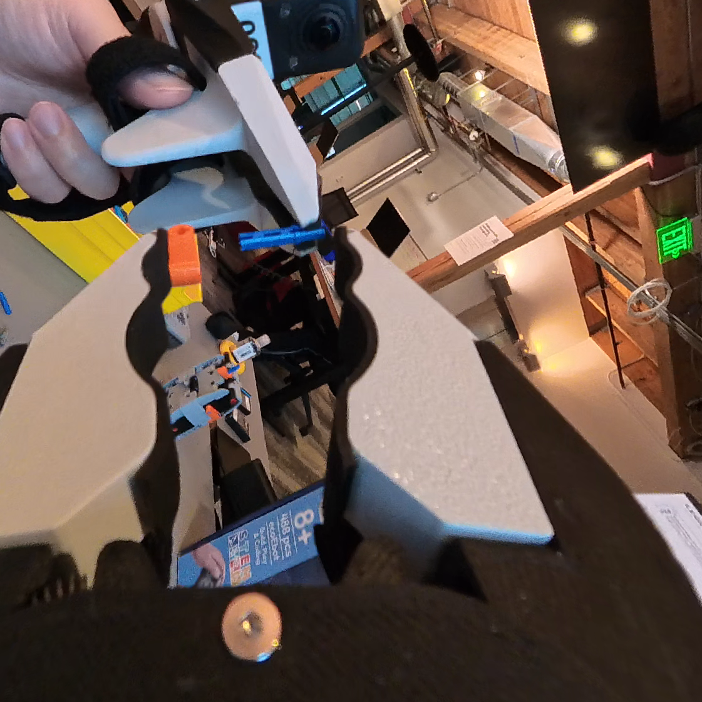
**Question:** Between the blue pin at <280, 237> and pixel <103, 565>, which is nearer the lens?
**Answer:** Pixel <103, 565>, I think.

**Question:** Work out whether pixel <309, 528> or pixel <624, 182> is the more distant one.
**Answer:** Farther: pixel <624, 182>

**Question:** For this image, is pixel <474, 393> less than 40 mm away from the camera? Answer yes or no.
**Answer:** No

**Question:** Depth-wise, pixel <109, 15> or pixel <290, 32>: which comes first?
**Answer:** The nearer one is pixel <109, 15>.

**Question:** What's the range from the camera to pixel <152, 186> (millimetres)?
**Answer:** About 178 mm from the camera.

